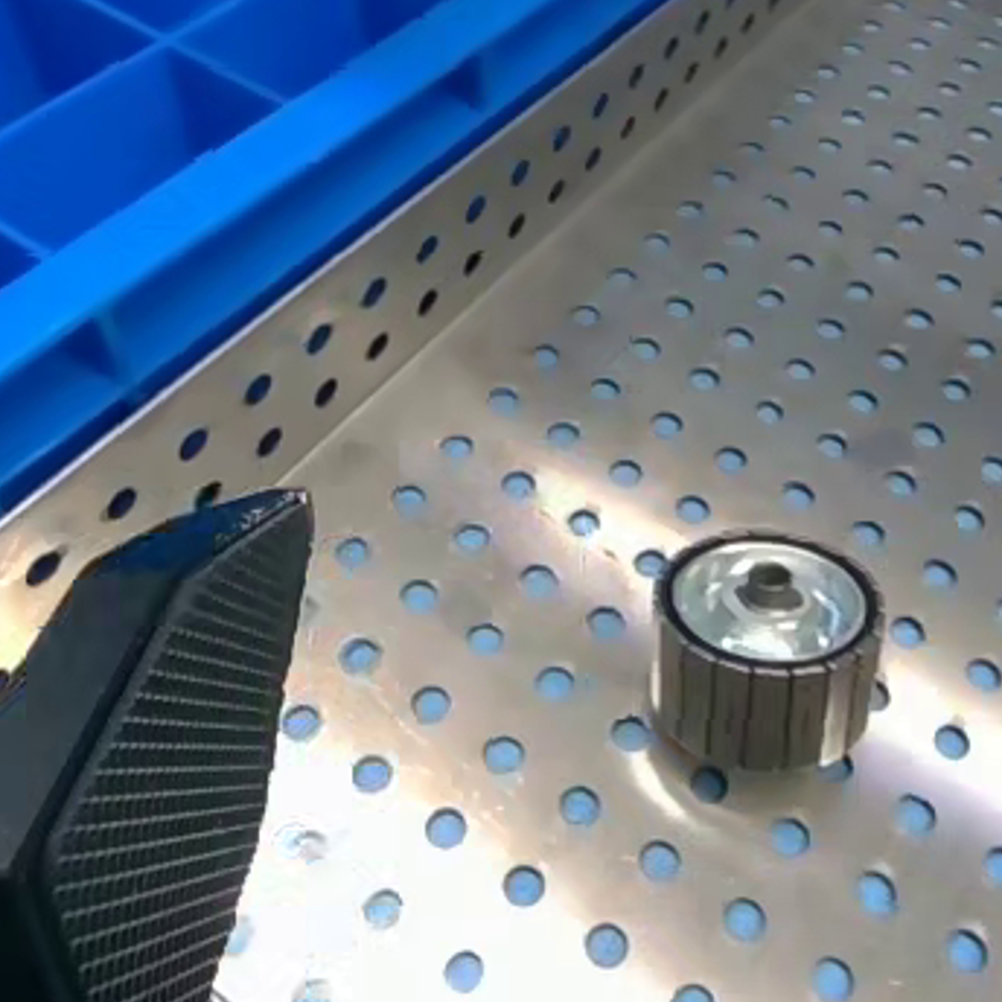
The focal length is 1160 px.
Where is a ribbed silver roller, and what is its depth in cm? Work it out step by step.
Location: (770, 639)
Edge pixels: (762, 770), (771, 537)
Size in pixels = √((771 - 762)² + (770 - 537)²) = 233 px
Physical size ≈ 4.0 cm
Distance from the camera = focal length × physical size / size in pixels = 1160 × 4.0 / 233 = 19.9 cm
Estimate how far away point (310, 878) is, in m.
0.183
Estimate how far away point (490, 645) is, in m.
0.214
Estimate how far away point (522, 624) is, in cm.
21.7
